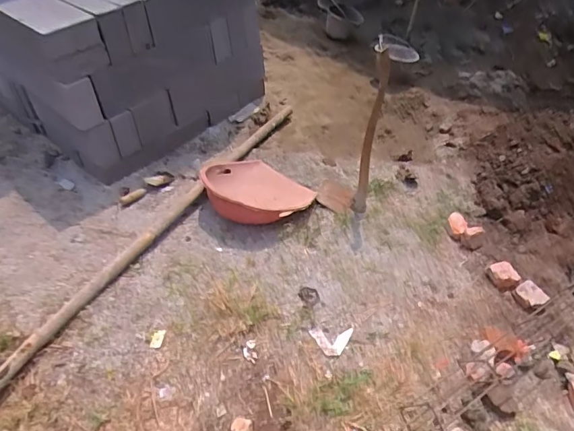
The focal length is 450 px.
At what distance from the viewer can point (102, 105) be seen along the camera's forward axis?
1.456 metres

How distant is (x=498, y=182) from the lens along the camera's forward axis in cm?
193.0

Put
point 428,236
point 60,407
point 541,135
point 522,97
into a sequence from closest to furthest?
point 60,407, point 428,236, point 541,135, point 522,97

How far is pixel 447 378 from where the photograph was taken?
51.59 inches

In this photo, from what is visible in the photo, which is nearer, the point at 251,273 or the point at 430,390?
the point at 430,390

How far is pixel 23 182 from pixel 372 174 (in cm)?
135.2

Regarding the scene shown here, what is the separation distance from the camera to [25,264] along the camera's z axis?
1451mm

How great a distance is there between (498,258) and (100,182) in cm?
153.0

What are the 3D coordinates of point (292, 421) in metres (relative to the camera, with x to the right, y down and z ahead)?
(0.014, 0.566, 1.237)

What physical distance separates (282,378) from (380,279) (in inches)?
19.17

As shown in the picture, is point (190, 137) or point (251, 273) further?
point (190, 137)

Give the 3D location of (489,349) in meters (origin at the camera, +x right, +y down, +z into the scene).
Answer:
(0.602, 0.398, 1.344)

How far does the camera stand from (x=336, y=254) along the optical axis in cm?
161.3

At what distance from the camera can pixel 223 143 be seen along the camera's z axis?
1.902 meters

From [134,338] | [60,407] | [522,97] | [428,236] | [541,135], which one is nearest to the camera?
[60,407]

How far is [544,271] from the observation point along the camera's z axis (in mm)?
1686

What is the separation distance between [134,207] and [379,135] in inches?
47.78

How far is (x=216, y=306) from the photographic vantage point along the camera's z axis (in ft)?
4.629

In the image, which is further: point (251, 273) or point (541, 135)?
point (541, 135)

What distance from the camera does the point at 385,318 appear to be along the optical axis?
145.0cm

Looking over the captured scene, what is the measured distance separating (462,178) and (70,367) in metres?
1.658

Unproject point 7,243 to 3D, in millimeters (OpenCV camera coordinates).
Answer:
(-916, 92, 1482)

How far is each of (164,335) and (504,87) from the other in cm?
227.6
